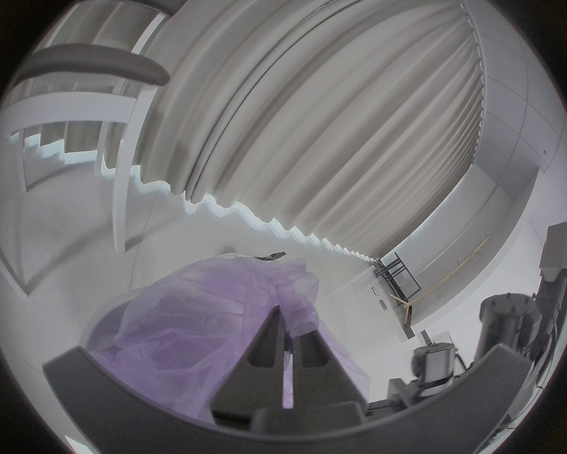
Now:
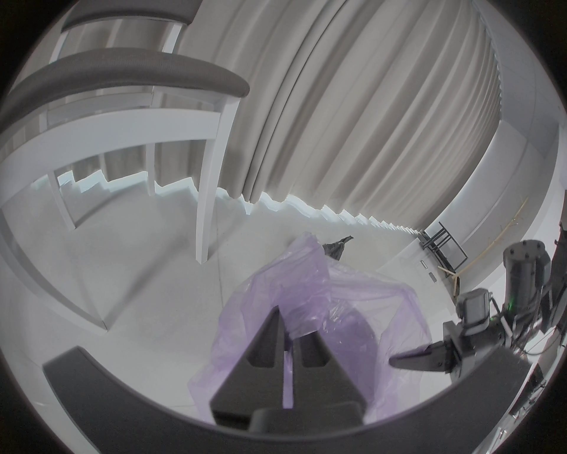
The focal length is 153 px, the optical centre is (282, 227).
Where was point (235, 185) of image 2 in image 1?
[177, 181]
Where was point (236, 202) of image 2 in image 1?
[178, 199]
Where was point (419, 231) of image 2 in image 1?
[375, 259]
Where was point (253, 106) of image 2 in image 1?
[207, 104]
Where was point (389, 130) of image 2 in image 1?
[349, 152]
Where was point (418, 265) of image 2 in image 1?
[369, 292]
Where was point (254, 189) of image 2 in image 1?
[196, 189]
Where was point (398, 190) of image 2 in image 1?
[355, 216]
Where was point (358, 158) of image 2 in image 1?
[314, 177]
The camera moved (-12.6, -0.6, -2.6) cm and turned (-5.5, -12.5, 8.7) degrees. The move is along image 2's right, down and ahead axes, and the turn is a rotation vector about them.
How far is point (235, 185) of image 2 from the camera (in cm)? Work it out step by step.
Match in image 1: (177, 181)
Lens distortion: too large to triangulate
Estimated depth ~ 62.9 cm
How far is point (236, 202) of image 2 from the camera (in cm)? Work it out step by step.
Match in image 1: (178, 199)
Lens distortion: too large to triangulate
Estimated depth ~ 70.0 cm
